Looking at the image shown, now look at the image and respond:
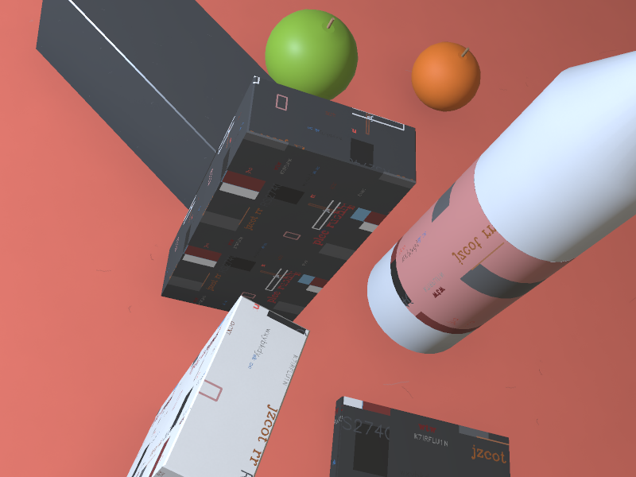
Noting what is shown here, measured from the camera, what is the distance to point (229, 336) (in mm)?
351

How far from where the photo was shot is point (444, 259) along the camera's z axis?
51.9 cm

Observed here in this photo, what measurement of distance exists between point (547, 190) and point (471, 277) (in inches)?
3.73

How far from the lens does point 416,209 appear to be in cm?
67.1

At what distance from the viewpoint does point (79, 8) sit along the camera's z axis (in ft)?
1.766

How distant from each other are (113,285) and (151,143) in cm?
10.8

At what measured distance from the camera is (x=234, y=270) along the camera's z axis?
0.505 m

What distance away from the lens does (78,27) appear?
54.9cm

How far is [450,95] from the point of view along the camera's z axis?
70.1cm

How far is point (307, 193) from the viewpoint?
0.429m

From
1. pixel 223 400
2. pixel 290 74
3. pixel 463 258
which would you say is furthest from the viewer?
pixel 290 74

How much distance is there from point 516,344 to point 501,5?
16.13 inches

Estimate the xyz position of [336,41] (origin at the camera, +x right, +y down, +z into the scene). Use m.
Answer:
(0.015, -0.157, 0.630)

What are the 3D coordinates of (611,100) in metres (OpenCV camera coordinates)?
(0.150, -0.070, 0.404)

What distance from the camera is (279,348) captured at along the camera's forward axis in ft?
1.172

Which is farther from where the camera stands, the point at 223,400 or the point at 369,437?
the point at 369,437

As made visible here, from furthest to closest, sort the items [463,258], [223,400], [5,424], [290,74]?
[290,74] → [463,258] → [5,424] → [223,400]

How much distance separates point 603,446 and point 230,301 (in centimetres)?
32.1

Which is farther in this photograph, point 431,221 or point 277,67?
point 277,67

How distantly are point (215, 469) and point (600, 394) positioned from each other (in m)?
0.430

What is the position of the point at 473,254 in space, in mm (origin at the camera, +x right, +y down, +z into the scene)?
(98, 10, 497)

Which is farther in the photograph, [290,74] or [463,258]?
[290,74]

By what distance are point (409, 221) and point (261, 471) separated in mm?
250
